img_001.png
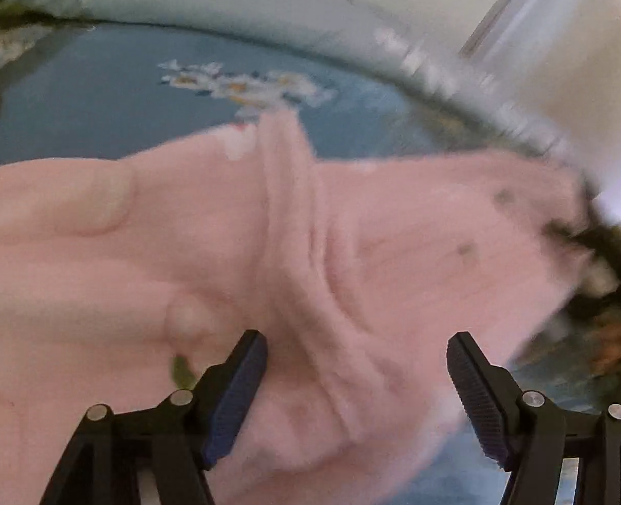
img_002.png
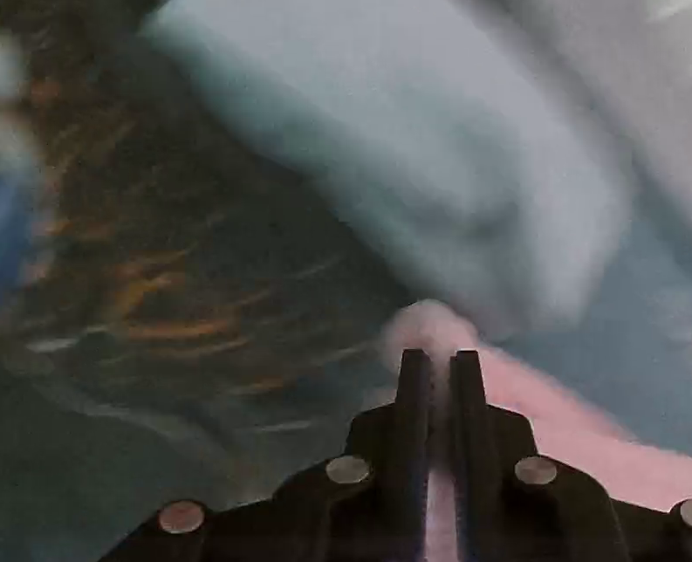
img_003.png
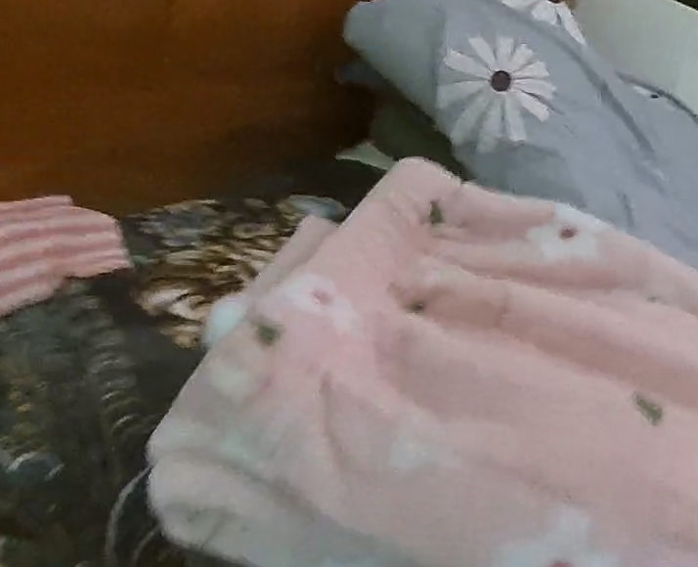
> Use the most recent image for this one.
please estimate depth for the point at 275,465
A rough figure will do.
17 cm
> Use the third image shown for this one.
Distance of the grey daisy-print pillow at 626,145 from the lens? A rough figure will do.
71 cm
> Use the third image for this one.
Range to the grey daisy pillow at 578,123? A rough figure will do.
63 cm
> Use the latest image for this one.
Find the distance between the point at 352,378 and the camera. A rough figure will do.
18 cm
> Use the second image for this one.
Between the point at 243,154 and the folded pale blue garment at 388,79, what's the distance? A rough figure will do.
7 cm
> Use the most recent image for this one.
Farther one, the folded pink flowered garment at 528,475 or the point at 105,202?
the point at 105,202
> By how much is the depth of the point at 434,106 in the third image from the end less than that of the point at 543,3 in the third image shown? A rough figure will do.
21 cm
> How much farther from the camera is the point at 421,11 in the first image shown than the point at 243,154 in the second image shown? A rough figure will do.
112 cm
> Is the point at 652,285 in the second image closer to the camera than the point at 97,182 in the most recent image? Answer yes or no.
yes
